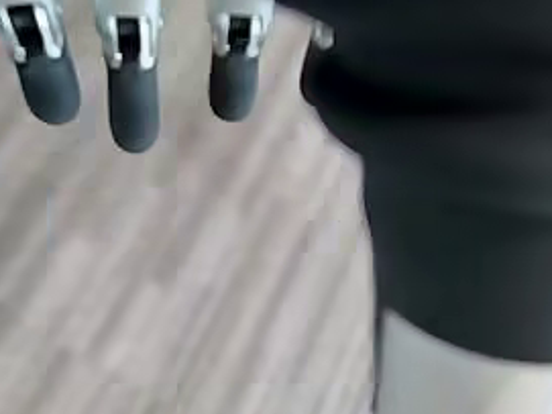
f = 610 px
**How far back from the lens is the spot at 508,25 (cm)? Digits only.**
5.2

**Is it the case that the spot at 104,266 is closer to the camera than the spot at 296,353?**
yes

**From this vantage point, how far off is the spot at 373,227 (cm)? Digits only.**
6.9

**Determine the distance from the spot at 420,176 to the spot at 104,266. Give it in cm. Digits only.**
68.7

**I'd like the distance from the camera to the spot at 243,29. Give it in cm. Digits only.**
13.4

